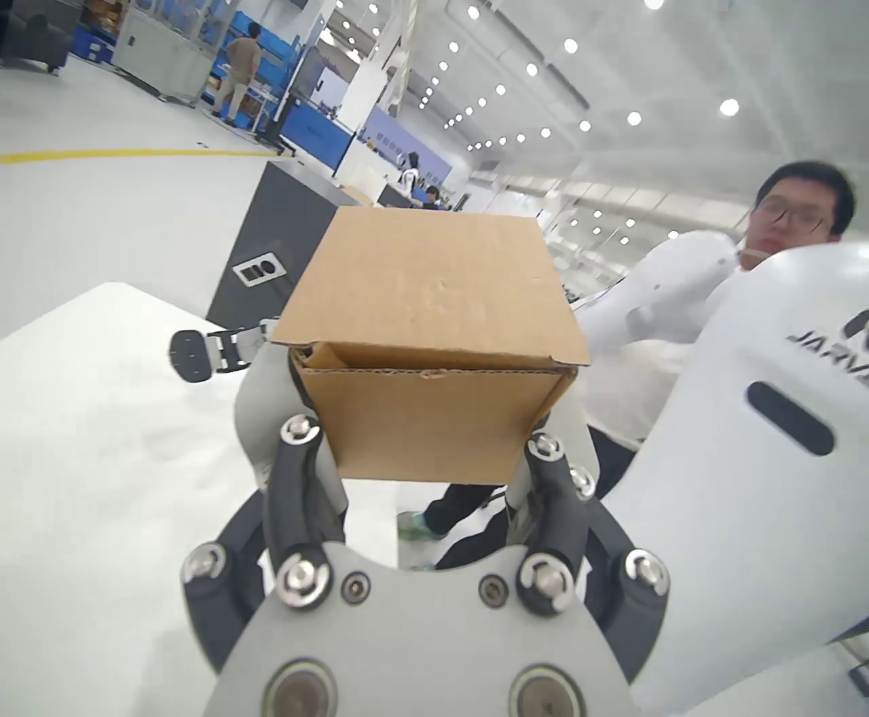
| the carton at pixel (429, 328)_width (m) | 0.084 |
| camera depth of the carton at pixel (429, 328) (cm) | 9.1 |
